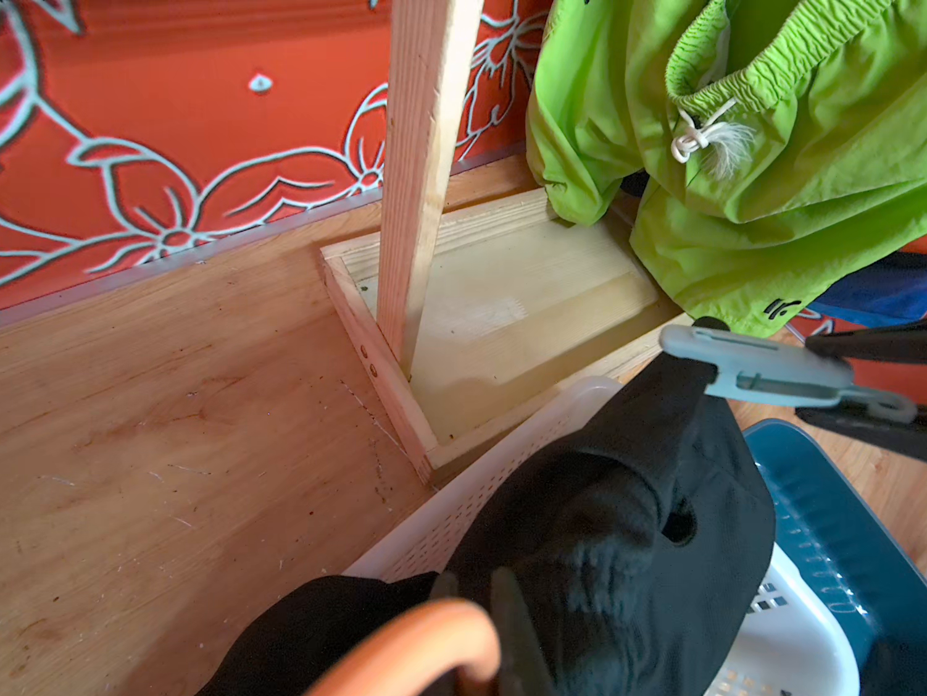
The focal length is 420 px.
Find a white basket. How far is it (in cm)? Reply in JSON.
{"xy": [783, 690], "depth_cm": 29.8}
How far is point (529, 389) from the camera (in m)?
0.448
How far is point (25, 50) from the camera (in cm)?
27.5
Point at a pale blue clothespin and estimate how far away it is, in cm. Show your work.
Location: (779, 374)
Opposite edges: (781, 405), (794, 347)
Size in pixels = √((794 - 781)² + (405 - 347)²) = 59 px
Real size ≈ 2.5 cm
Distance = focal length × real size / size in pixels = 420 × 2.5 / 59 = 17.8 cm
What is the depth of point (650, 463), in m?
0.157
